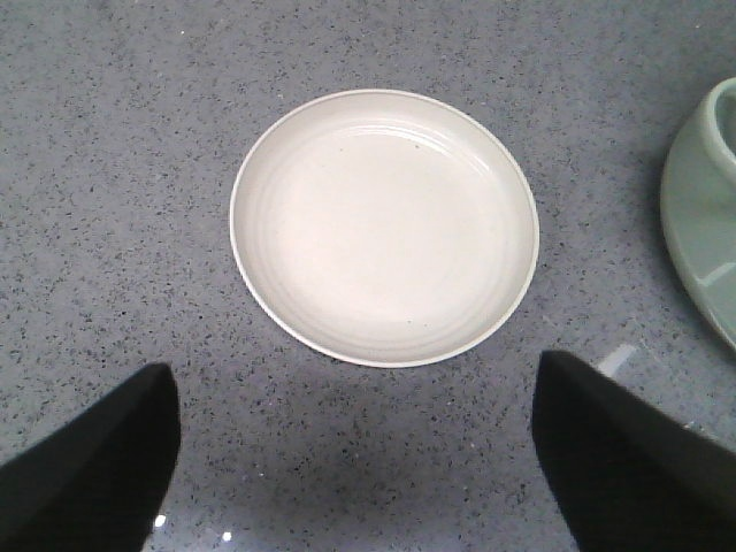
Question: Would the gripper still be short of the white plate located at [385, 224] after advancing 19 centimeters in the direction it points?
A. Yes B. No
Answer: A.

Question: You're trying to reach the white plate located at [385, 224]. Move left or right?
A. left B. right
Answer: B.

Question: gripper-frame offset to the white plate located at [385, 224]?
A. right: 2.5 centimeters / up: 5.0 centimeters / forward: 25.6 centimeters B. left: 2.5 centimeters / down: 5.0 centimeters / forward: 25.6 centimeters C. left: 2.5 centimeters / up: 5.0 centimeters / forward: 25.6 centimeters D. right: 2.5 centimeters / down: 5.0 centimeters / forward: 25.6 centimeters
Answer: D.

